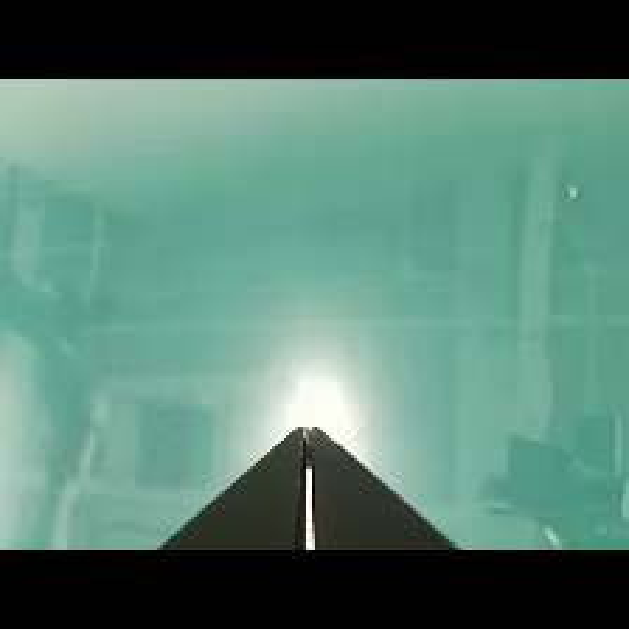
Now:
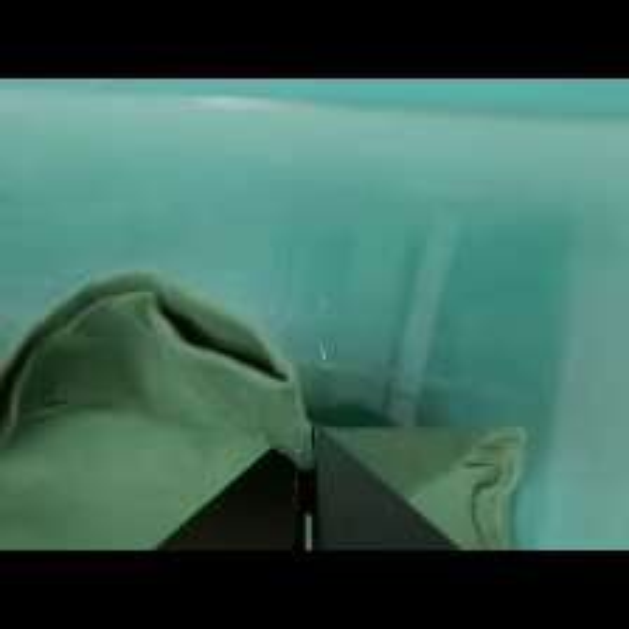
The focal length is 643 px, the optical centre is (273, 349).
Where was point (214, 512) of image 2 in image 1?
on the gripper
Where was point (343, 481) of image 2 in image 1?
on the gripper
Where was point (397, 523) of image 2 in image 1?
on the gripper
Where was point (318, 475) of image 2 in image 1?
on the gripper
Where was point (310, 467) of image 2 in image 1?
on the gripper
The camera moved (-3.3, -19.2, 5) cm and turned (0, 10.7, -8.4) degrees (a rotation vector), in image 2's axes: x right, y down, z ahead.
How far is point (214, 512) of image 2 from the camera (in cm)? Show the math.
Match in image 1: it moves with the camera, so can't triangulate
Depth by eye: about 11.7 cm
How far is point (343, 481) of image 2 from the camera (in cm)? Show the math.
Match in image 1: it moves with the camera, so can't triangulate
Depth by eye: about 13.1 cm
